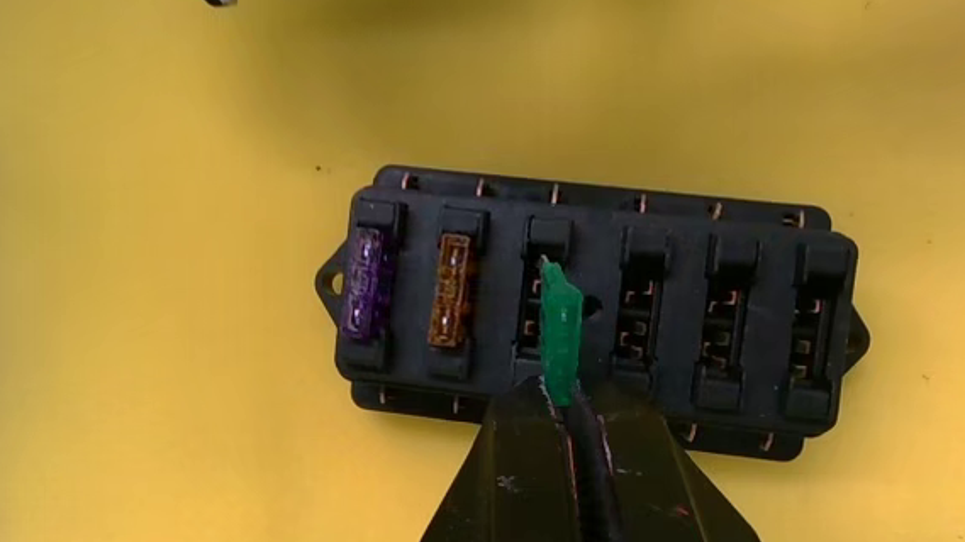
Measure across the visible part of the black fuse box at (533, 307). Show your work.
True size ≈ 10.6 cm
Edges: (315, 286), (867, 340)
Size in pixels = √((867 - 315)² + (340 - 286)²) = 555 px
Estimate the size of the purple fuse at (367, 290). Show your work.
True size ≈ 2.0 cm
Edges: (361, 341), (376, 229)
Size in pixels = √((376 - 361)² + (341 - 229)²) = 113 px
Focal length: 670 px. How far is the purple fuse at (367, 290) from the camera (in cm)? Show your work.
Depth = focal length · true size / size in pixels = 670 · 2.0 / 113 = 11.9 cm
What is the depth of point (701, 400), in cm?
11.1
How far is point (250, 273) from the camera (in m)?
0.141
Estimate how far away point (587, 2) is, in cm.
13.7
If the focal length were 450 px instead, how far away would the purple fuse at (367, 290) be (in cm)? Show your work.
Depth = focal length · true size / size in pixels = 450 · 2.0 / 113 = 8.0 cm
